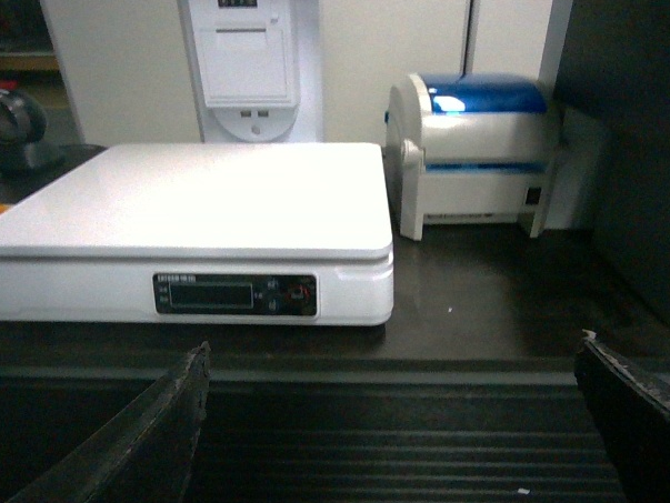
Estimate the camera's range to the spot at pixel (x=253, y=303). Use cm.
36.1

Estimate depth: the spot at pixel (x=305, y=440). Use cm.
40.9

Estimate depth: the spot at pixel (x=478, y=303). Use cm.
43.1

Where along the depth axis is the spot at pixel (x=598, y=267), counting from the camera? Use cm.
48.0

